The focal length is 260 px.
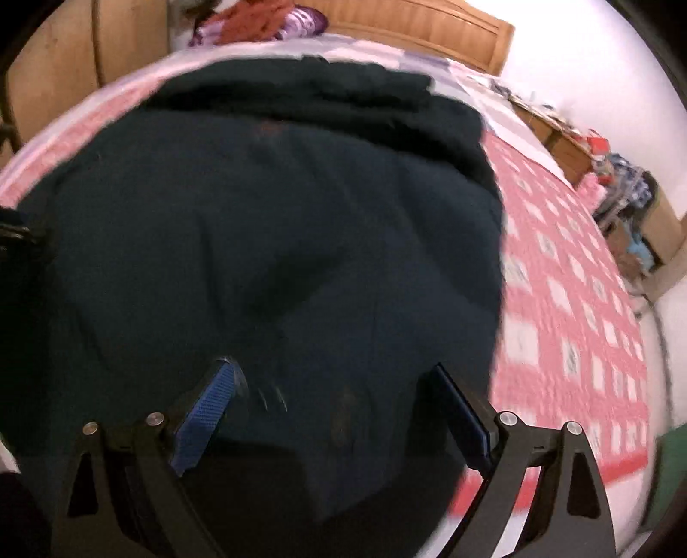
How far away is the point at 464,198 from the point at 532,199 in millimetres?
261

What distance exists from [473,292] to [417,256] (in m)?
0.045

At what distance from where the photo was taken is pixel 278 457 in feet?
0.330

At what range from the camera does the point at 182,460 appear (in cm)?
5.7

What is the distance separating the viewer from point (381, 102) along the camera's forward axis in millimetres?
234

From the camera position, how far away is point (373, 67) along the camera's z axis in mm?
261

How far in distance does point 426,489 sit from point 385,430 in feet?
0.138

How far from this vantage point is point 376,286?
0.147 m

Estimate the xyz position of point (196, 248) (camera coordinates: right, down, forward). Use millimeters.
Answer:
(-81, -25, 138)

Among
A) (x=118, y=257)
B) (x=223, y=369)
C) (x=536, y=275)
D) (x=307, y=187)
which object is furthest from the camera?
(x=536, y=275)

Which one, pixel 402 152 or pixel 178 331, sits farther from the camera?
pixel 402 152

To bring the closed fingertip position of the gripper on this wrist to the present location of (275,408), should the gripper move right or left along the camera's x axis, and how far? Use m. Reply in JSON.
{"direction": "left", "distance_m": 0.029}

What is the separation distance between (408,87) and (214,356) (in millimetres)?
329

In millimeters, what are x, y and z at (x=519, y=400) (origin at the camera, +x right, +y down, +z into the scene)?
(137, 82, 149)

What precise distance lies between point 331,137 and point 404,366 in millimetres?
203

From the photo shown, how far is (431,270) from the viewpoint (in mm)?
160

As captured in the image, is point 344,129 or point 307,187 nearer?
point 307,187

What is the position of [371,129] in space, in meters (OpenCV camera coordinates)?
(0.037, -0.162, 0.229)

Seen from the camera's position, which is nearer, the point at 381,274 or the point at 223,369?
the point at 223,369

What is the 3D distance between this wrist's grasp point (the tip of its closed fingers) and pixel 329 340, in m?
0.012

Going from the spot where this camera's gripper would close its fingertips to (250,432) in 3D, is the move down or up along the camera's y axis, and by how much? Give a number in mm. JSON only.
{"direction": "down", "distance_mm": 29}

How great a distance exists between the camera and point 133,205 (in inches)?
5.79

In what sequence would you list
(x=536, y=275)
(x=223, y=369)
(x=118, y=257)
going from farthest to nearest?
(x=536, y=275) → (x=118, y=257) → (x=223, y=369)

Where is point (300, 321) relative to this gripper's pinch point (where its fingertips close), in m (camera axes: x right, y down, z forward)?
(-0.018, -0.021, 0.002)

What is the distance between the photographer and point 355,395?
118mm

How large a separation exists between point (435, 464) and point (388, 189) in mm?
185

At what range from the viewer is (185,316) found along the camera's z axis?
0.391 feet
